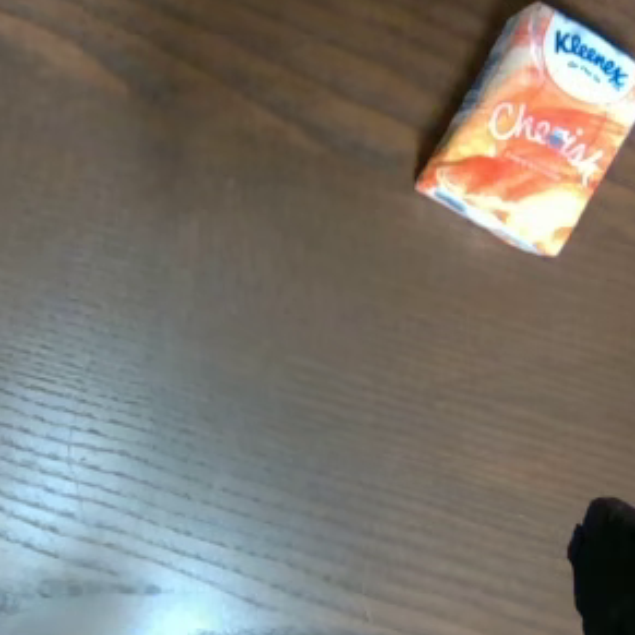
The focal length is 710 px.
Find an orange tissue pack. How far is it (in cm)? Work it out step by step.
Position in the image: (559, 94)
Endpoints: (484, 226), (593, 34)
Size in the image = √((593 − 484)² + (226 − 34)²) = 221 px
Physical size ≈ 7.3 cm
Depth = focal length × physical size ÷ size in the image = 710 × 7.3 ÷ 221 = 23.5 cm
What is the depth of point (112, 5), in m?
0.26
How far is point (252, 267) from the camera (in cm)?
26.9
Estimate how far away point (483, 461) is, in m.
0.28
